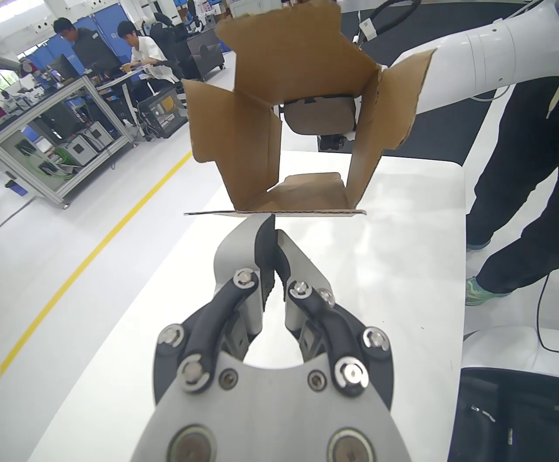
From where the picture was taken, the spot at pixel column 170, row 25 is about 3.0 meters away.
From where the picture was taken, the spot at pixel column 395, row 335 is about 0.3 meters away.
From where the picture was taken, the spot at pixel column 108, row 110 is about 2.4 meters away.
